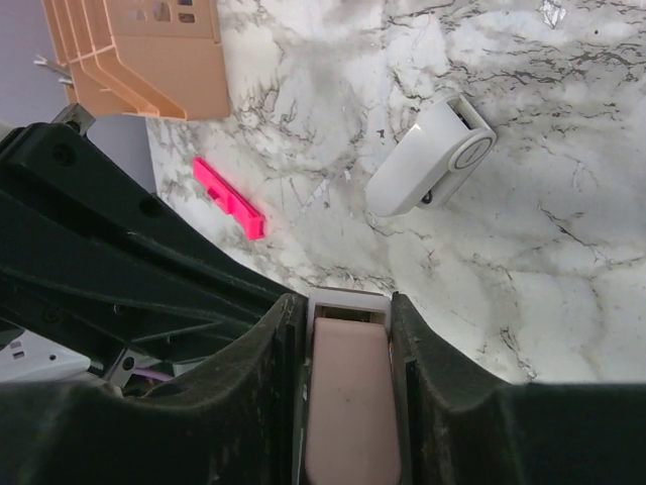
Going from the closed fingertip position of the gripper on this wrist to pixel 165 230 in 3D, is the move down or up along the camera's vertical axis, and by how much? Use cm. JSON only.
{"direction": "up", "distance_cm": 2.4}

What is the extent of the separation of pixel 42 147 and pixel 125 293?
0.06 meters

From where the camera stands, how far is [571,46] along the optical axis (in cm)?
16.2

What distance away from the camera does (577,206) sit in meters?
0.17

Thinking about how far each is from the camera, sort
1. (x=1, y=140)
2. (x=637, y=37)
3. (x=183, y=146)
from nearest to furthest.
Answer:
(x=637, y=37), (x=1, y=140), (x=183, y=146)

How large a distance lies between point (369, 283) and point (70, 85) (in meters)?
0.52

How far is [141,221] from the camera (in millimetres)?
170

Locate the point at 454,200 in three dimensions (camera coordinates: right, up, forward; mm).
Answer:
(71, 22, 229)

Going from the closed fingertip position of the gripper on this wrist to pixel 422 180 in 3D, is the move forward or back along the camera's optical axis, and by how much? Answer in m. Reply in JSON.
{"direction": "forward", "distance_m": 0.050}

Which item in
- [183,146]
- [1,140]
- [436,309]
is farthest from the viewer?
[183,146]

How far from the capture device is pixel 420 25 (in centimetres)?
22.0

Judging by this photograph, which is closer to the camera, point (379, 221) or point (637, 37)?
point (637, 37)

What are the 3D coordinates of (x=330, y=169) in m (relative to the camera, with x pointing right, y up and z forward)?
(0.006, 0.053, 0.316)

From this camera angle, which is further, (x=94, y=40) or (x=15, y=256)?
(x=94, y=40)

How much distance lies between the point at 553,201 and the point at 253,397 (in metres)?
0.16

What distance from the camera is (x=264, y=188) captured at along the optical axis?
0.41 metres

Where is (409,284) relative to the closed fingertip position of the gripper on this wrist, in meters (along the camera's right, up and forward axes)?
(0.046, -0.007, 0.127)

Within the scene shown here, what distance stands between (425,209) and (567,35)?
10.9 cm

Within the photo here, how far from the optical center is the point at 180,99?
39.9cm

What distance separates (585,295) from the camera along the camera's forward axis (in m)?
0.18

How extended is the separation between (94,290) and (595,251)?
0.634ft

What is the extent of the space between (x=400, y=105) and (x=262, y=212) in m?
0.21

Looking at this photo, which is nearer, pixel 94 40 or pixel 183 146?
pixel 94 40

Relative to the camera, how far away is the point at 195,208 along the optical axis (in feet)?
1.93

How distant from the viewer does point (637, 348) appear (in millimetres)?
168

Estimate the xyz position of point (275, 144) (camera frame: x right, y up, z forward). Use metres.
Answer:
(-0.039, 0.081, 0.372)

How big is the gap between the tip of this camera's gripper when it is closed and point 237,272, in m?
0.05
